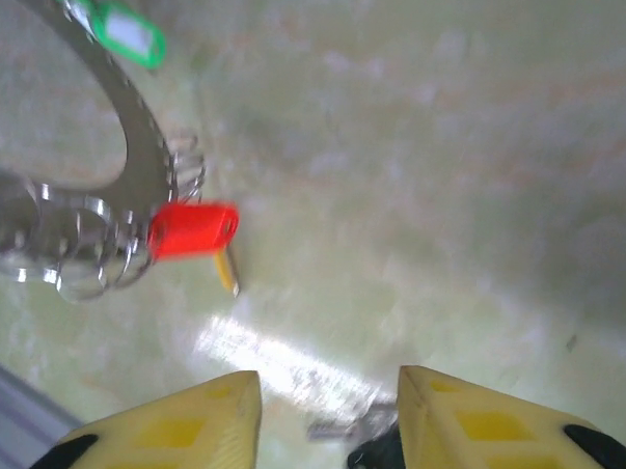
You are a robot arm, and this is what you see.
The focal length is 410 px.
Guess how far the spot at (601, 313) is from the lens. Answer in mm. Maybe 168 millimeters.
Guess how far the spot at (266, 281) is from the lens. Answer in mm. Maybe 222 millimeters.
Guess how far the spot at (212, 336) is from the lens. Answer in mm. Maybe 232 millimeters.
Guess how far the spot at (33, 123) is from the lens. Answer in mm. Maybe 288 millimeters.
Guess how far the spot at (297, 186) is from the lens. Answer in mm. Maybe 218 millimeters.
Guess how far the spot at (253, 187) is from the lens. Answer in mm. Maybe 227 millimeters.
